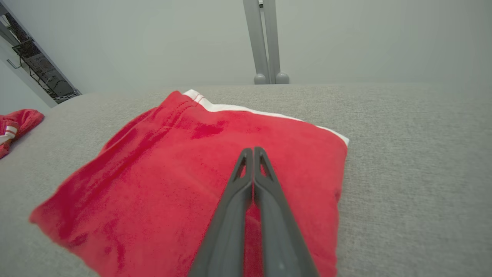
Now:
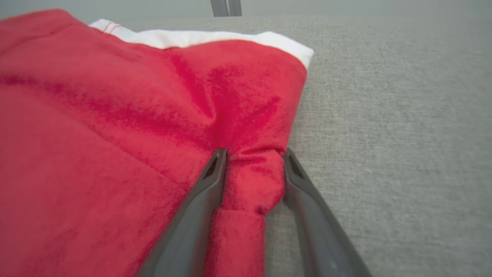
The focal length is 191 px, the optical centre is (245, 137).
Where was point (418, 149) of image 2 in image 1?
[439, 218]
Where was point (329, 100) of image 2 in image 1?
[366, 172]
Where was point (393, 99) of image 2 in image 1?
[419, 174]
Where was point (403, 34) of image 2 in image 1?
[428, 111]
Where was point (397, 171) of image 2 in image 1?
[422, 236]
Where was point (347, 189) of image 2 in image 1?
[382, 248]
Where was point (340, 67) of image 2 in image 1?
[373, 143]
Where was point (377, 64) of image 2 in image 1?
[404, 141]
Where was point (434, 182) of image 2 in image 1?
[451, 246]
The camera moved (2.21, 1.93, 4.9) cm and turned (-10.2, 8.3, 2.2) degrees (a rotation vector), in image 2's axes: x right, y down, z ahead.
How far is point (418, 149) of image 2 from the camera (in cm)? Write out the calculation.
In image 1: (439, 218)
Lens distortion: too large to triangulate
Depth by eye ≈ 9.4 cm
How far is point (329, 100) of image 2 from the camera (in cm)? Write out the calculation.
In image 1: (366, 172)
Lens distortion: small
Without the rotation = (366, 172) rotated by (10.2, -8.3, -2.2) degrees = (329, 133)
Parallax in y = 133 - 100 = 33 px
Pixels from centre = 133 - 137 = -4 px
Depth = (focal length × move down - pixels from centre × move ahead) / parallax = (191 × 1.93 - (-4) × 4.9) / 33 = (368.63 - (-19.6)) / 33 = 388.23 / 33 = 11.8 cm
